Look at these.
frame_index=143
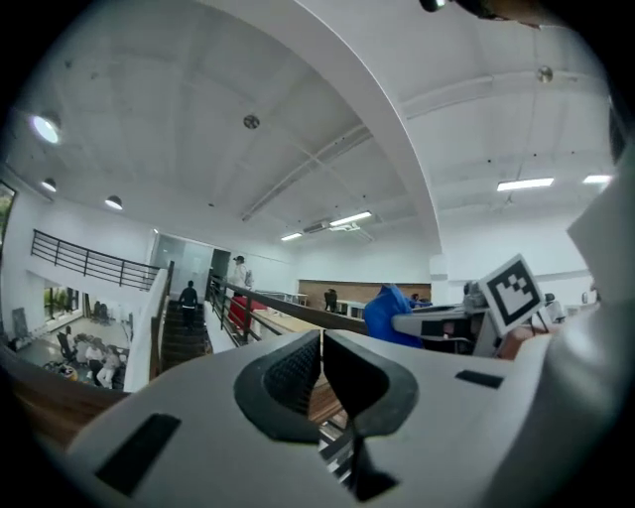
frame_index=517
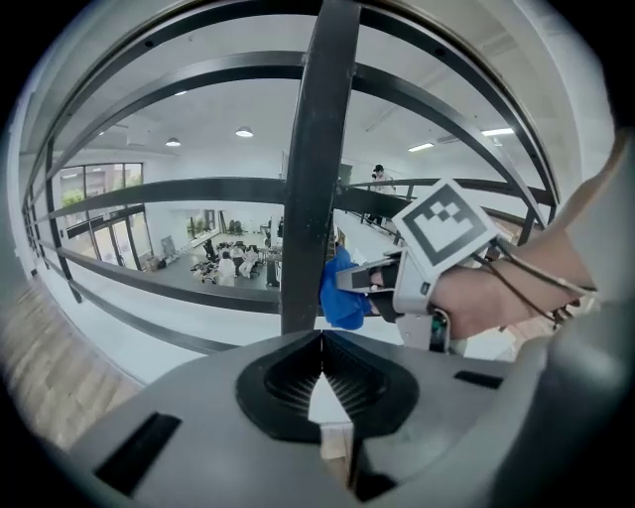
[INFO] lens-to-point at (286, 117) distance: 415 centimeters
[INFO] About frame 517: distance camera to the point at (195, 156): 454 centimeters
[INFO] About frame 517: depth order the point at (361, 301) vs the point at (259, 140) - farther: The point at (259, 140)
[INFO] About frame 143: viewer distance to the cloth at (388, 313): 22 centimeters
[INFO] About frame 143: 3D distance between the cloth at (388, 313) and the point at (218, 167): 445 centimeters
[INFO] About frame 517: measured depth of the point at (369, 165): 546 centimeters
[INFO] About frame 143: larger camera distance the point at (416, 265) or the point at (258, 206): The point at (258, 206)
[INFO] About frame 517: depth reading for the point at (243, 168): 530 centimeters
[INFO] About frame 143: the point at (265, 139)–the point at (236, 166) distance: 118 centimeters
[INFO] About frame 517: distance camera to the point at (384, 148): 506 centimeters
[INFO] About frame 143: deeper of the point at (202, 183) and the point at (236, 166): The point at (202, 183)
